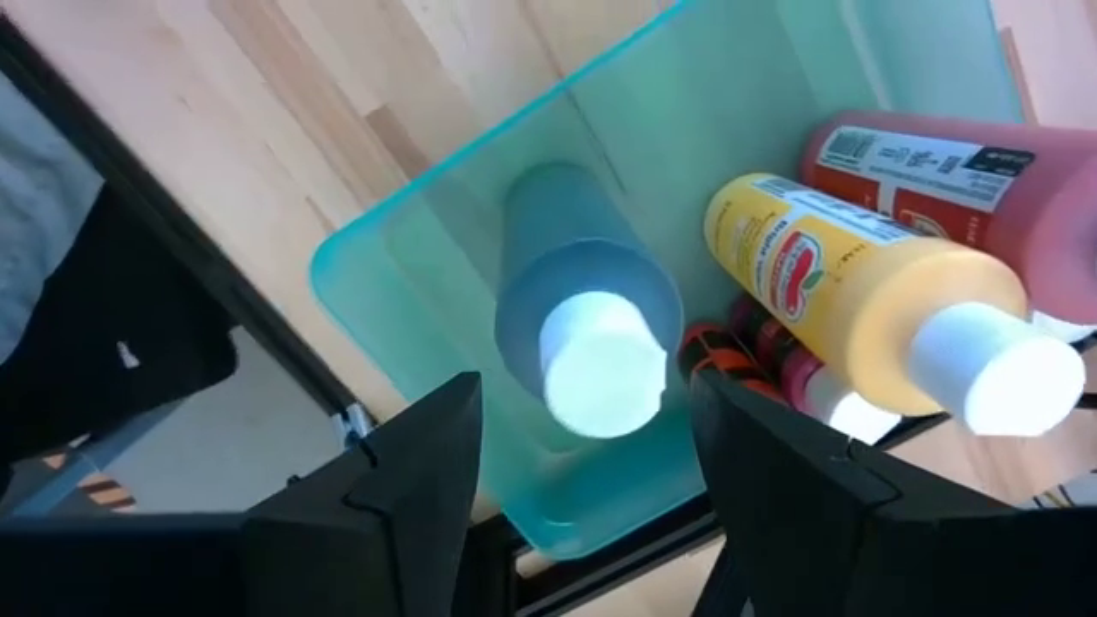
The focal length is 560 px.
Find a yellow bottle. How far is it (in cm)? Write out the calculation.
Pixel: (900, 302)
Endpoints: (859, 393), (919, 235)
Size in pixels = √((919 − 859)² + (393 − 235)²) = 169 px
Actual size ≈ 4.6 cm
Distance from the camera = focal length × actual size ÷ size in pixels = 560 × 4.6 ÷ 169 = 15.2 cm
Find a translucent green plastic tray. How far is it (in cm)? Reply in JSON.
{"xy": [691, 110], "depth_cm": 25.4}
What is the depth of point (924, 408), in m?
0.15
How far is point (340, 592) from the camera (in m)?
0.05
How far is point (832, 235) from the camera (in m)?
0.17
